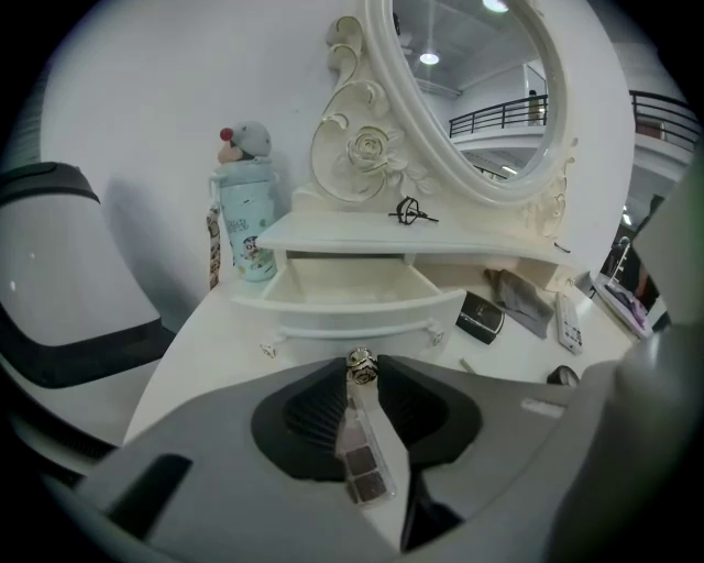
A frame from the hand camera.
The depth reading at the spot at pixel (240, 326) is 168 mm.
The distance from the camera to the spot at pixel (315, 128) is 186 mm.
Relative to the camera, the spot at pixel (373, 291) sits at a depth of 219 mm.
